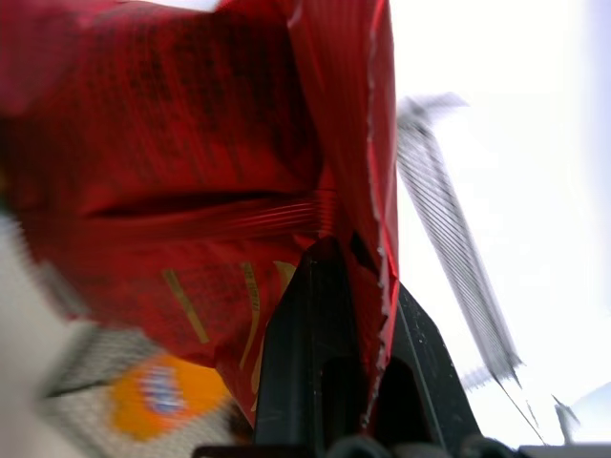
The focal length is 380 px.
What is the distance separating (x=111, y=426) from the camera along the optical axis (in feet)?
0.951

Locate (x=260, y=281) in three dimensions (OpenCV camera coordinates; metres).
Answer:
(-0.013, 0.015, 0.107)

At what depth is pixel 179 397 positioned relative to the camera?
288 mm

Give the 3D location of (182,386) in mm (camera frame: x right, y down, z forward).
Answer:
(-93, 120, 286)

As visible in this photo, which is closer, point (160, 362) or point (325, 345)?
point (325, 345)

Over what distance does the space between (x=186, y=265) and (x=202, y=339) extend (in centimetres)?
3.5

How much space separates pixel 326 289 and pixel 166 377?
0.259 meters

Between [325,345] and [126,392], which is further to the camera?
[126,392]

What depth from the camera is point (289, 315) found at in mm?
68

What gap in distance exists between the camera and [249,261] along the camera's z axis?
0.344ft

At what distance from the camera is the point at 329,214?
0.314 feet

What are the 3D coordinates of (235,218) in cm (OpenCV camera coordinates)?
(-1.9, -0.3, 10.5)

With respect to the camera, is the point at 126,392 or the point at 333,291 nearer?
the point at 333,291

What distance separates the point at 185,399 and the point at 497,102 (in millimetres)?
432

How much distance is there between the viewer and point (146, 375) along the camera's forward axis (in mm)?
287

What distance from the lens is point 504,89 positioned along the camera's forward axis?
414 mm

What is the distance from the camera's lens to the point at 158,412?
0.288m

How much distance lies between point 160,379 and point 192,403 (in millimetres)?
32

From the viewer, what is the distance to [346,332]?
2.61 inches

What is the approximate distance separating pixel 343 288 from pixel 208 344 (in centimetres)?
7.8
